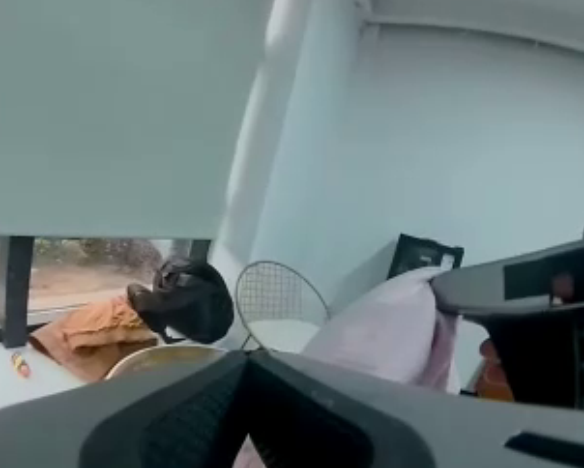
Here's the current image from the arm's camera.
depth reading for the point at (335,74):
1.75 m
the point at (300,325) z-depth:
1.45 m
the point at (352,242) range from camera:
2.18 m
